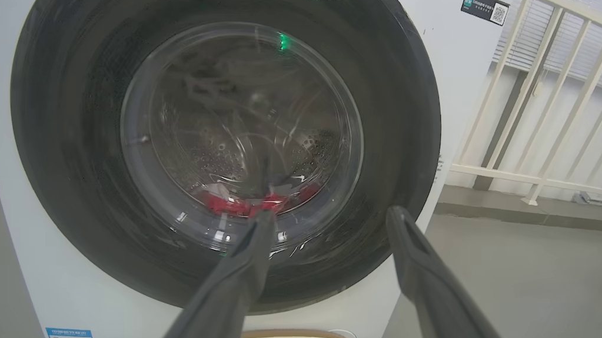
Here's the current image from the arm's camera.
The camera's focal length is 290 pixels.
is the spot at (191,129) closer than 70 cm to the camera Yes
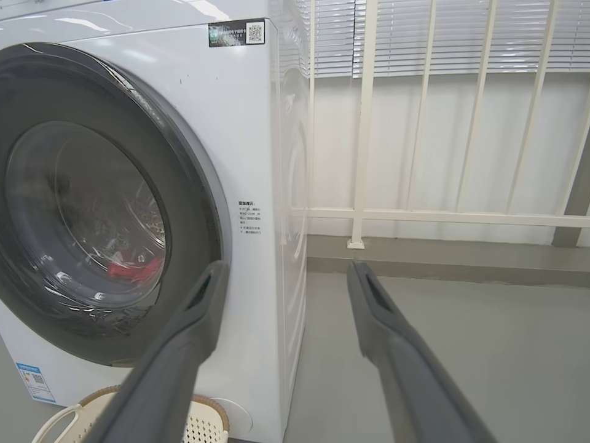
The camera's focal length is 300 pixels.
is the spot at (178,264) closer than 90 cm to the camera Yes
